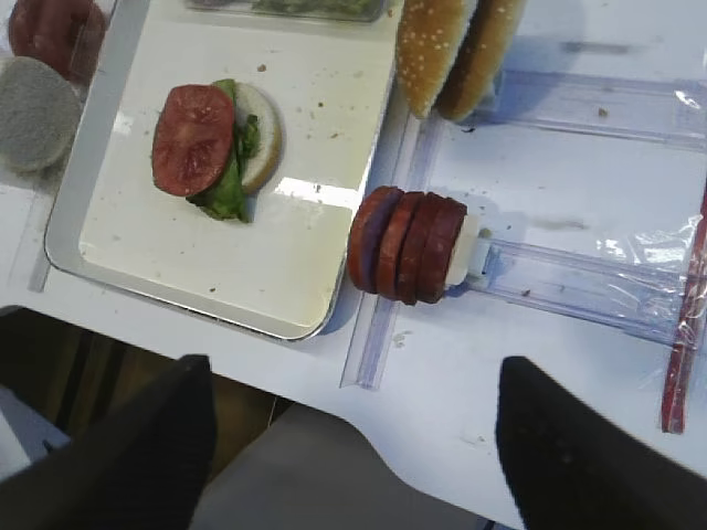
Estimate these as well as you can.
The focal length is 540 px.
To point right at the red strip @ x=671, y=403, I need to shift 16.7 centimeters right and 10.8 centimeters down.
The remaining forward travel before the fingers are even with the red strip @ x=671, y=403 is 13.7 centimeters.
